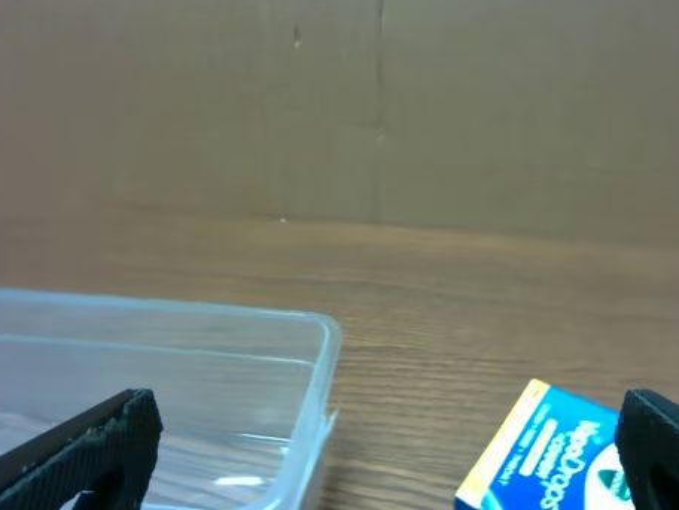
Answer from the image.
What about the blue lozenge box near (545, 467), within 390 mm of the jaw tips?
yes
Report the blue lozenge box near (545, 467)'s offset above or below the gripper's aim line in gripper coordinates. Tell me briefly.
You'd move 158 mm down.
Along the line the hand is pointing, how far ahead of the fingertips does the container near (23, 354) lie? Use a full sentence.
The container near (23, 354) lies ahead of the gripper tips, along the gripper axis, by 193 mm.
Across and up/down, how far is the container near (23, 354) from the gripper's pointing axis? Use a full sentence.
Move the gripper 248 mm to the left and 137 mm down.
